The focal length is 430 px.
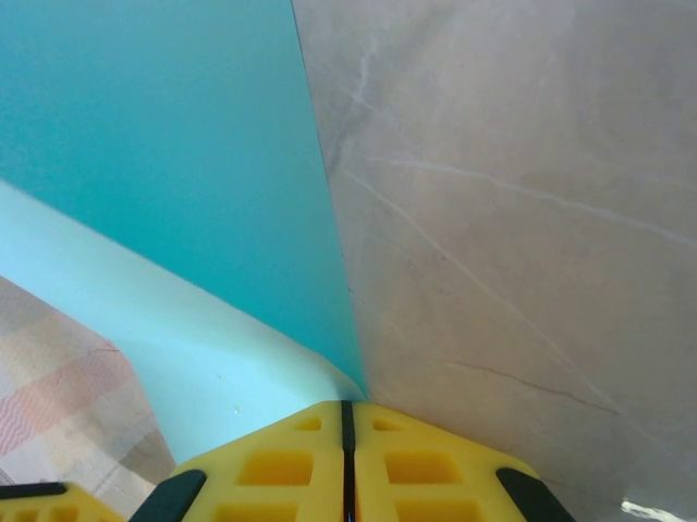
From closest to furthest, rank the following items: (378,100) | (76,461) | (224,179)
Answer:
(378,100), (224,179), (76,461)

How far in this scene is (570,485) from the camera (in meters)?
0.068

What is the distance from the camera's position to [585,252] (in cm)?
5.4

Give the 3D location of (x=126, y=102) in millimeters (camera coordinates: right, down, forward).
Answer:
(-46, -34, 90)

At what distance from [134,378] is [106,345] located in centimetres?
1.7

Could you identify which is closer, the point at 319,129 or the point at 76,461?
the point at 319,129

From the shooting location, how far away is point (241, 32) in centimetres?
6.9

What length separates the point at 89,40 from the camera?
8.9 centimetres

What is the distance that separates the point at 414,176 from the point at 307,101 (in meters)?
0.021

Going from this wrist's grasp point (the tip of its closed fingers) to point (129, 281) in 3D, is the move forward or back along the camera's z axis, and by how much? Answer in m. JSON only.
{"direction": "forward", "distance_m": 0.025}

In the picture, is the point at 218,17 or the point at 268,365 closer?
the point at 218,17

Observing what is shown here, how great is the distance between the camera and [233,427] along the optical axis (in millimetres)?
125

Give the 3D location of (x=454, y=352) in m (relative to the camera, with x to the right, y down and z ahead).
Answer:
(0.018, 0.015, 0.071)

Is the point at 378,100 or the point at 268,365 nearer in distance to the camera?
the point at 378,100

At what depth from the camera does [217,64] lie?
0.074 metres

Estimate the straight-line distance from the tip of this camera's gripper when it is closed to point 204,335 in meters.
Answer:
0.044

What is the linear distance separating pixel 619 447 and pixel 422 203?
45mm

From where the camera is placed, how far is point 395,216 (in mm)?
67

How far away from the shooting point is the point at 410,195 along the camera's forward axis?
65 mm

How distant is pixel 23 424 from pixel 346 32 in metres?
0.375

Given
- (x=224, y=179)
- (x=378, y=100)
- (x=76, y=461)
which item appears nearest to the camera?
(x=378, y=100)

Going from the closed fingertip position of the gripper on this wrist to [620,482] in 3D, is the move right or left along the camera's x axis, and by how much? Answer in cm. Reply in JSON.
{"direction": "right", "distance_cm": 4.0}

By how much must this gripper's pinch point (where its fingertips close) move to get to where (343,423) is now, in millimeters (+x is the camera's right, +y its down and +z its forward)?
(-1, -6, -15)

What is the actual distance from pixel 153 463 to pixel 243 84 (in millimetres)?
169

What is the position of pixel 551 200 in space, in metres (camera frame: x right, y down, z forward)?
(0.026, -0.008, 0.054)

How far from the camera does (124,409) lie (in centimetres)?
17.4

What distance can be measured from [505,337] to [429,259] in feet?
0.054
